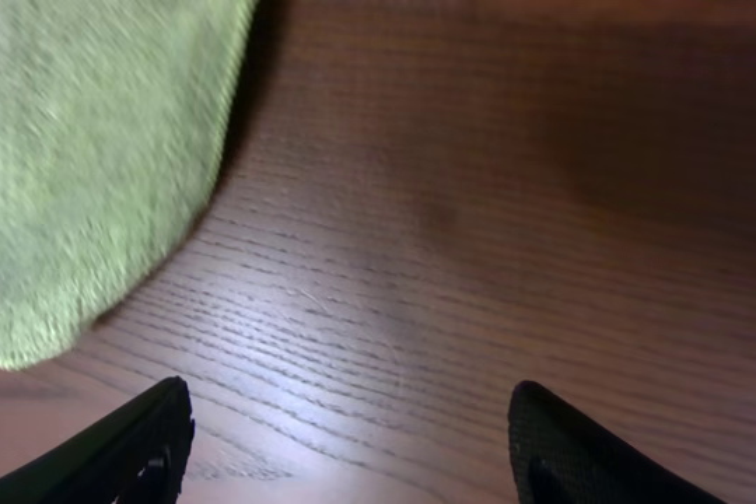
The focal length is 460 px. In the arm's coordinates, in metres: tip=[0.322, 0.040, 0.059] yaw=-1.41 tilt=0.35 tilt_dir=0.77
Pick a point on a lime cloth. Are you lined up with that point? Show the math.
Lime cloth: at (67, 91)
Spot straight below the gripper: (387, 318)
Offset right in the picture ≈ -0.129 m
Offset up in the picture ≈ 0.085 m
Picture right, in the arm's axes = (cos(yaw), sin(yaw)) = (cos(-1.41), sin(-1.41)) = (0.160, -0.987)
Picture up, in the arm's axes = (-sin(yaw), cos(yaw)) = (0.987, 0.160)
Move = offset right × picture right + offset up × picture up = -0.129 × (0.160, -0.987) + 0.085 × (0.987, 0.160) = (0.063, 0.141) m
Target = tip + move = (0.322, 0.040) + (0.063, 0.141) = (0.385, 0.181) m
Length of the move = √(0.063² + 0.141²) = 0.154 m
Lined up (within 0.02 m)? 0.154 ≥ 0.02, so no
